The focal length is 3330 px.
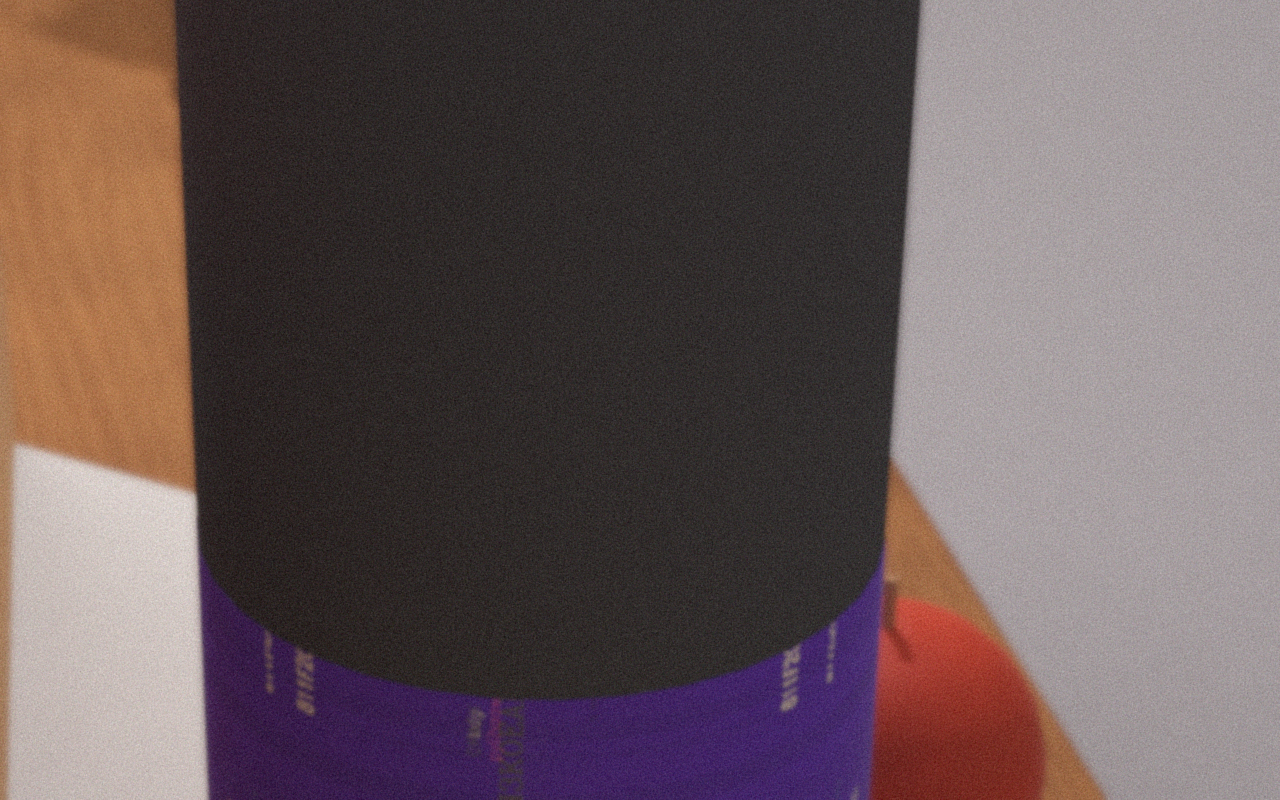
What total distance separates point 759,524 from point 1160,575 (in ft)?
5.711

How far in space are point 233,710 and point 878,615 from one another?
82mm

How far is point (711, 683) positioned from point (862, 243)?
55 mm

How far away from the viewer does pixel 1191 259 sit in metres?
2.513

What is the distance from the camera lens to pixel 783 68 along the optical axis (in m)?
0.360

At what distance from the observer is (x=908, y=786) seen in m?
0.576

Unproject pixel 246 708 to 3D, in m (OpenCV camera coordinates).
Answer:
(-0.048, 0.038, 0.409)

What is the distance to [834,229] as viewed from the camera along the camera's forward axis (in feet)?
1.233

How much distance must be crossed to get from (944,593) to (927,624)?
0.122m

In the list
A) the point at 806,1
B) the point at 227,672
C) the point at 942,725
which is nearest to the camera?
the point at 806,1

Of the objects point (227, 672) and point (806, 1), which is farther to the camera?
point (227, 672)

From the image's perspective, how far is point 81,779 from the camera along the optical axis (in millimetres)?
643

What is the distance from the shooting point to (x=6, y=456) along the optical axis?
2.327ft

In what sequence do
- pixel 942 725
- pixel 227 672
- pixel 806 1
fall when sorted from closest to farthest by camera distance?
pixel 806 1, pixel 227 672, pixel 942 725

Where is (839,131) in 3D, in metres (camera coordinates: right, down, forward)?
(0.022, -0.030, 0.370)

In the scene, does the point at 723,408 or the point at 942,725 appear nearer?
the point at 723,408

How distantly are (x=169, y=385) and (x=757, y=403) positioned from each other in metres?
0.435

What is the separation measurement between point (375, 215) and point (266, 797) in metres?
0.086

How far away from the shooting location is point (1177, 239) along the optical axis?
8.347 ft

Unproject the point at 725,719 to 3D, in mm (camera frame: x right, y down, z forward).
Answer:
(10, 38, 396)

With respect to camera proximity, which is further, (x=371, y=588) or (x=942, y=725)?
(x=942, y=725)

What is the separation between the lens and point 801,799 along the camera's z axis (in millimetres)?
412

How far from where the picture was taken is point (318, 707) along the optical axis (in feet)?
1.303
